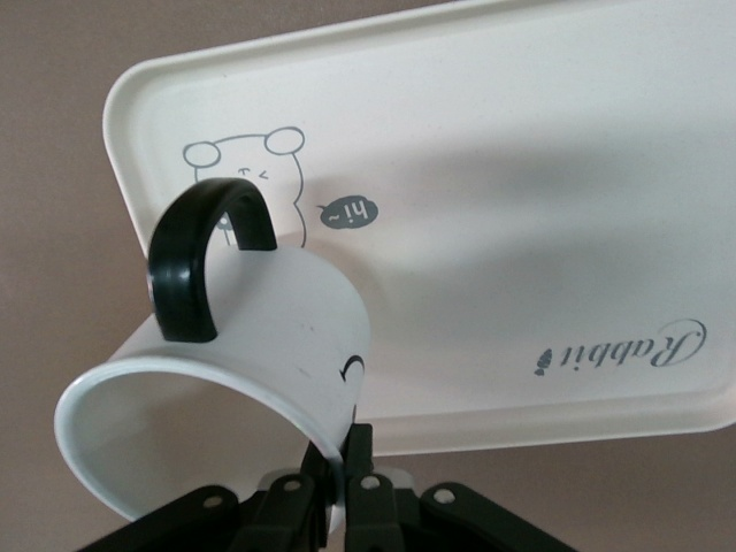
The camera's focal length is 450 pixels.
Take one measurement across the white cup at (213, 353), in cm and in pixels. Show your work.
Real size ≈ 7.7 cm
Edges: (127, 340), (362, 376)
Size in the image = sqrt((362 - 127)^2 + (376 - 340)^2) = 238 px
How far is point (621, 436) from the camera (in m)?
0.239
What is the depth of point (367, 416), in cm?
26.0
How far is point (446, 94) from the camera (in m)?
0.192
